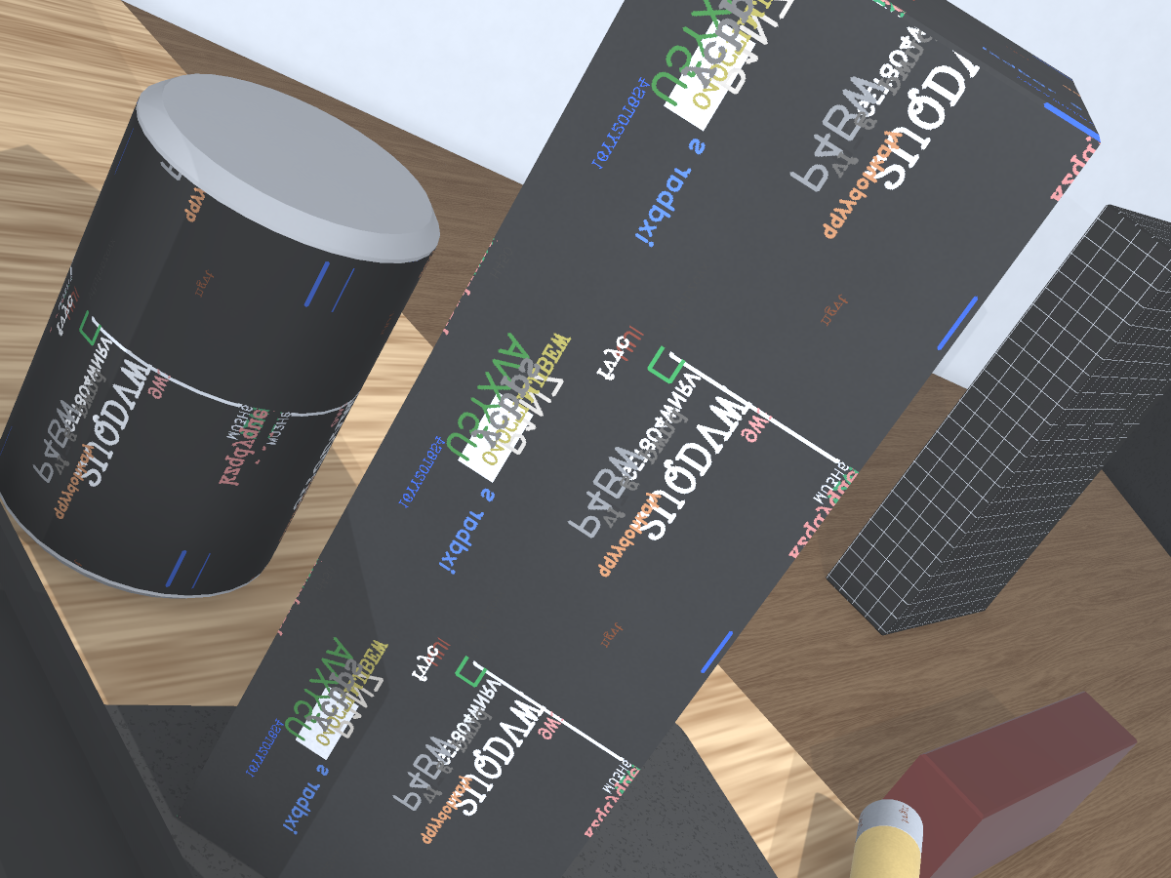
> Can you estimate how far the spot at pixel [160, 698] is from the can located at [210, 337]? Answer in cm. Return JSON.
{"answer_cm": 8.4}
> Say the depth of the can located at [210, 337]. Answer in cm. Return JSON.
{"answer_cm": 31.5}
> Does the spot at pixel [436, 321] lie farther from the camera than the spot at pixel [731, 181]? Return JSON.
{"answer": true}
> the camera and the spot at pixel [160, 698] less than 67cm apart? Return JSON.
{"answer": true}
> The spot at pixel [94, 243] to the spot at pixel [218, 510], how far? Answer in cm. Return JSON.
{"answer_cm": 6.7}
> Is the spot at pixel [643, 299] farther from the camera than the spot at pixel [939, 405]? Return JSON.
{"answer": false}
